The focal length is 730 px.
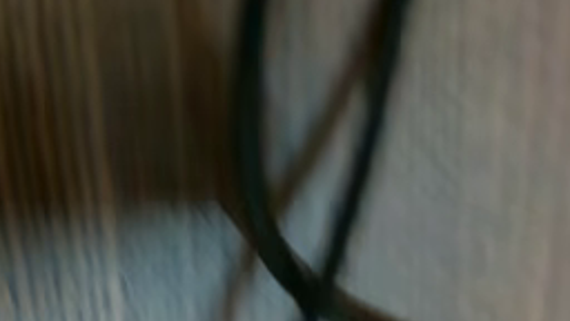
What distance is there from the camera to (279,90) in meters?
0.13

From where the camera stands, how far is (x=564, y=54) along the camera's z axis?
0.15m

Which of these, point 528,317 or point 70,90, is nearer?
point 70,90

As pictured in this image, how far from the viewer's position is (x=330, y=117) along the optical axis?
0.14 meters

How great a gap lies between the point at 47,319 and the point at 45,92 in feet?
0.14

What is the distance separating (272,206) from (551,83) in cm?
5.9

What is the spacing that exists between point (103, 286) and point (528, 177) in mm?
88

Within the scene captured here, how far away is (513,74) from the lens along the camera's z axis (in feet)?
0.49

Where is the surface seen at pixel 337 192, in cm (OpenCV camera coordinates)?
(0.9, 0.6, 14.3)

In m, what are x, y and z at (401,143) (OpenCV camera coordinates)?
(0.021, -0.003, 0.146)

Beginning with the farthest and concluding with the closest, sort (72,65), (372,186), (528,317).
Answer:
(528,317) > (372,186) > (72,65)

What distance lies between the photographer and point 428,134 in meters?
0.15

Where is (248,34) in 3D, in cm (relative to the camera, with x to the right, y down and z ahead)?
(-0.7, -2.2, 12.7)

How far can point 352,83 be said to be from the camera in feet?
0.45

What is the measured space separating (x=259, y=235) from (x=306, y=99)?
1.06 inches

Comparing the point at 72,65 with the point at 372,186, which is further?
the point at 372,186

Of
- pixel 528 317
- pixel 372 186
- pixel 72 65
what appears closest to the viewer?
pixel 72 65

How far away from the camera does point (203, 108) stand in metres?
0.13

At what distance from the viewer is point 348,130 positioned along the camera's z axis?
0.14m

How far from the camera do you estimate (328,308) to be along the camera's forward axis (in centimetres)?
15.1

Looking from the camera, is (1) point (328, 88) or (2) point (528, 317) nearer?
(1) point (328, 88)

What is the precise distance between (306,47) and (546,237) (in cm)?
7.0

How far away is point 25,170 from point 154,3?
0.04m
